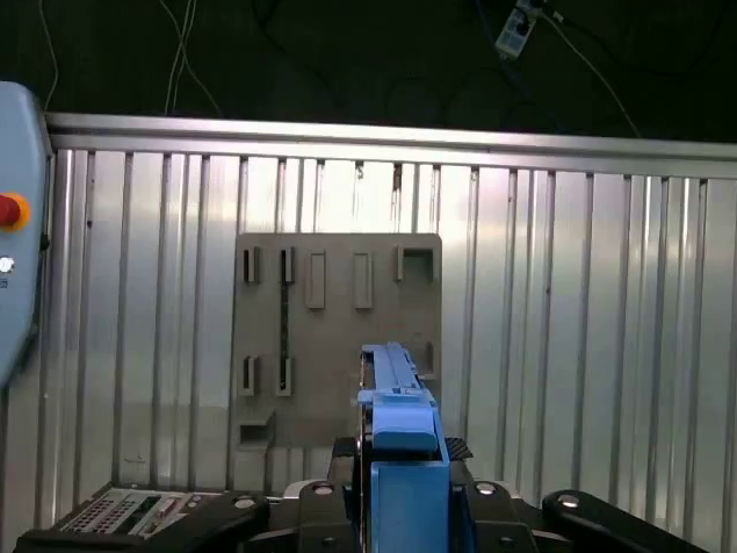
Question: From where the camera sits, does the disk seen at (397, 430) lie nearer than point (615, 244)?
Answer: Yes.

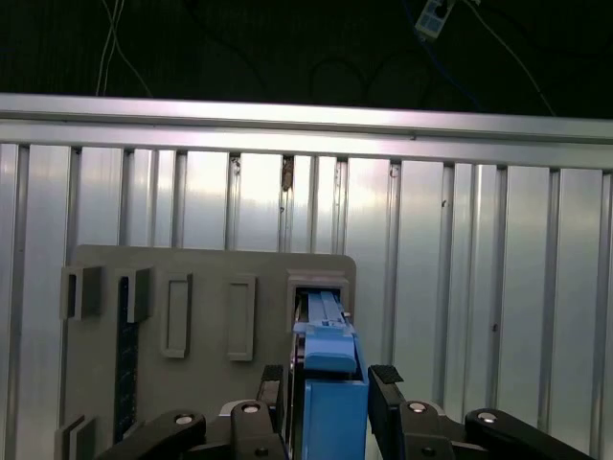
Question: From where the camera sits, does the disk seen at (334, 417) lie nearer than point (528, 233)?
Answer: Yes.

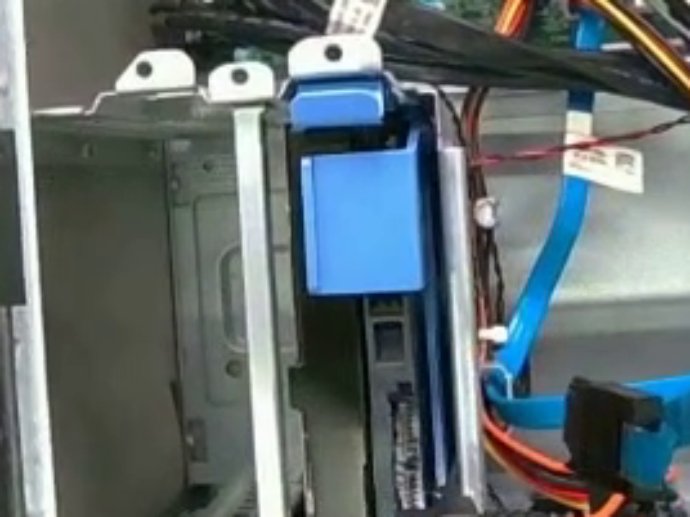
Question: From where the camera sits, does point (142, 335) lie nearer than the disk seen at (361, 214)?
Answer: No.

